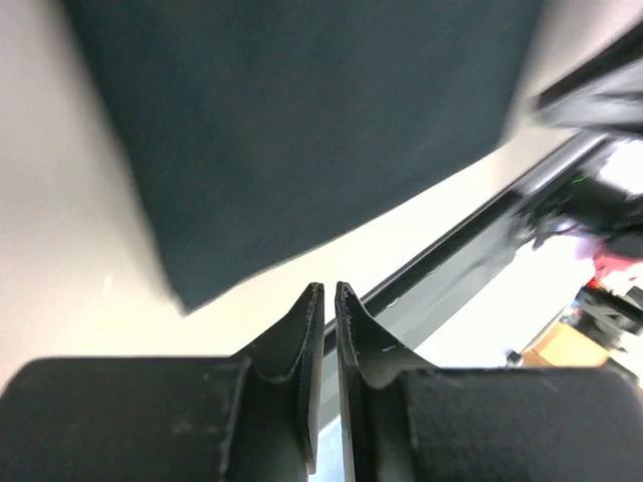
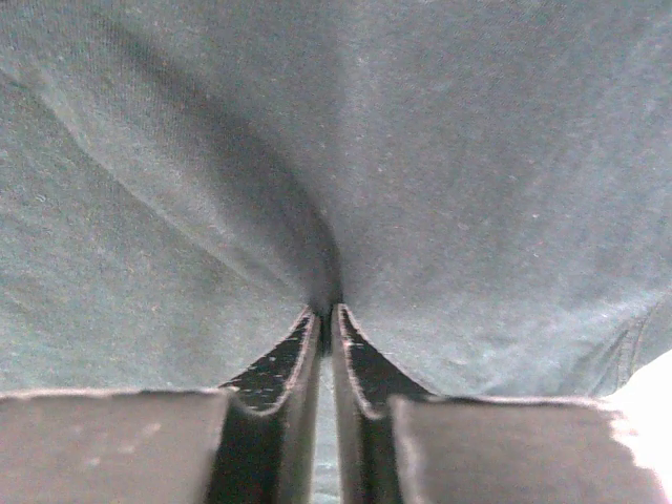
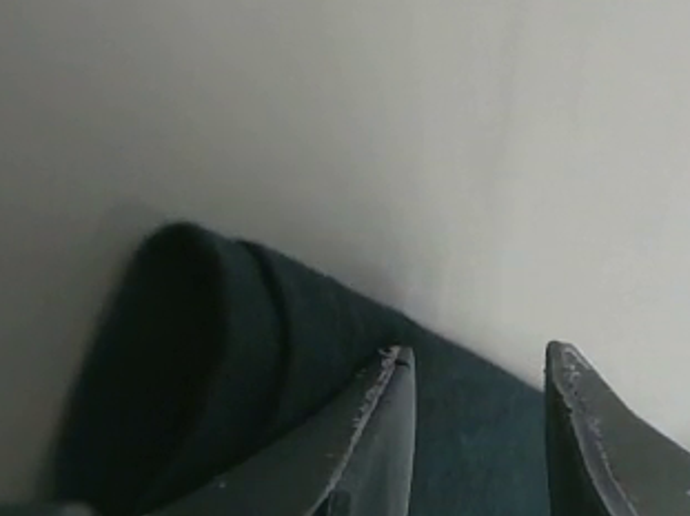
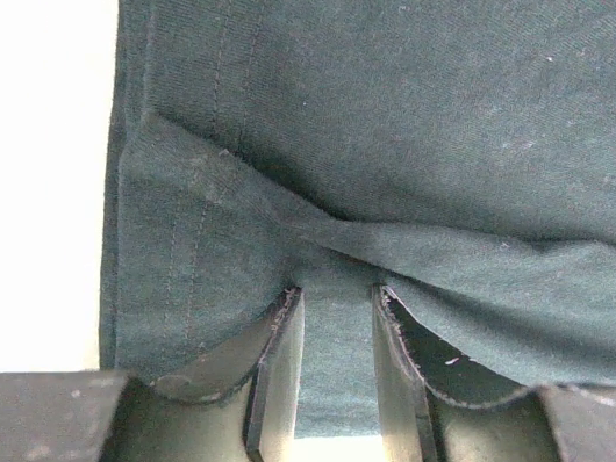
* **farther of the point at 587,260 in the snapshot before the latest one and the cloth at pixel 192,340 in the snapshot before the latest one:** point at 587,260 in the snapshot before the latest one
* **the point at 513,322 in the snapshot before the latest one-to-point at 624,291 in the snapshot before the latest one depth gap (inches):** 2
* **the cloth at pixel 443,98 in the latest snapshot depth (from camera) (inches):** 5
